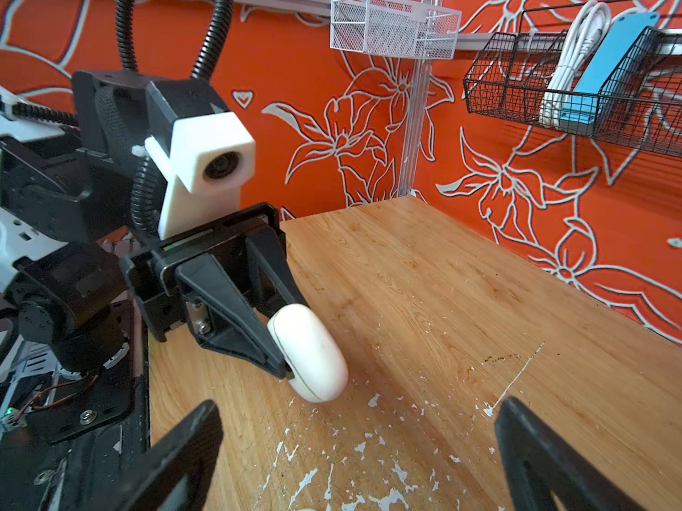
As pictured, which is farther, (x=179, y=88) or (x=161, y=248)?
(x=161, y=248)

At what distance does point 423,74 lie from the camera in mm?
787

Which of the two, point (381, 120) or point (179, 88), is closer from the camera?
point (179, 88)

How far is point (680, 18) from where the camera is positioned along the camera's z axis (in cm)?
37.7

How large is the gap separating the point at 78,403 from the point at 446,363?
1.461 ft

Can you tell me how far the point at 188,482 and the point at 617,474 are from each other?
42.8 cm

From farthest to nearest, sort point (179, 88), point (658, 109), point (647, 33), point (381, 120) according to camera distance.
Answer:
1. point (381, 120)
2. point (658, 109)
3. point (647, 33)
4. point (179, 88)

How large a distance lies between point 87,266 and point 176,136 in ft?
0.962

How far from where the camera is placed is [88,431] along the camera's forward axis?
333 millimetres

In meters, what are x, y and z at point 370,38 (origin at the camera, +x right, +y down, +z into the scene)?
(0.057, -0.385, 0.539)

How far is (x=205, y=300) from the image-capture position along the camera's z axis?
172 mm

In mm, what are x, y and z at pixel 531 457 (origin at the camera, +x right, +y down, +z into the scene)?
(51, 50, 76)

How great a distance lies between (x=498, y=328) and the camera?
1.523ft

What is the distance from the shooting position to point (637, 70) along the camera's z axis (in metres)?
0.391

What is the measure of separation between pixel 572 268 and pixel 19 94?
1022mm

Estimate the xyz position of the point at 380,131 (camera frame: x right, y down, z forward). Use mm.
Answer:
(115, -337, 831)

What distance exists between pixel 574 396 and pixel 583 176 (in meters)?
0.391

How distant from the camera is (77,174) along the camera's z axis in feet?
0.794

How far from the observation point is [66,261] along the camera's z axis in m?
0.329

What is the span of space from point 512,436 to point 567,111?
0.493 meters

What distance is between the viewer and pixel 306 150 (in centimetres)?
74.8

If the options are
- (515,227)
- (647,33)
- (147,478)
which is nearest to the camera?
(147,478)

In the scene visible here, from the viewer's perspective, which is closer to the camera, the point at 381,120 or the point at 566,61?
the point at 566,61
